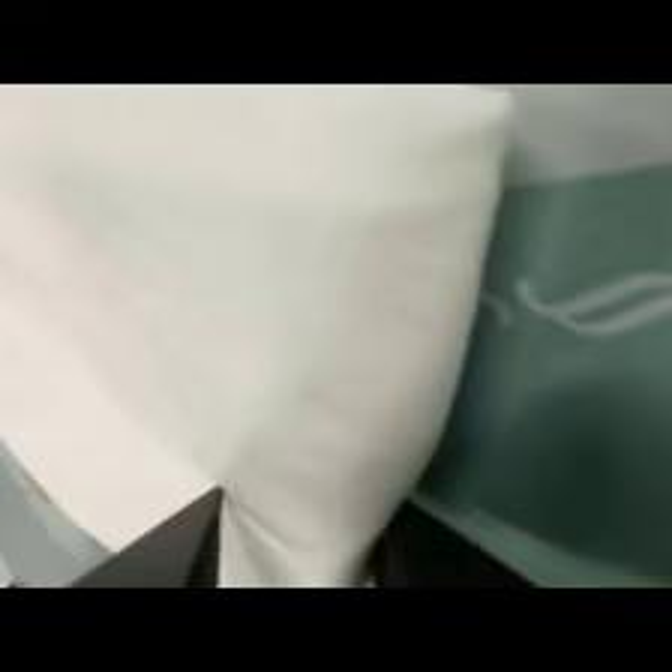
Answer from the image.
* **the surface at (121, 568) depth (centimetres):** 13.8
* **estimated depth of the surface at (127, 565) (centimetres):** 13.9
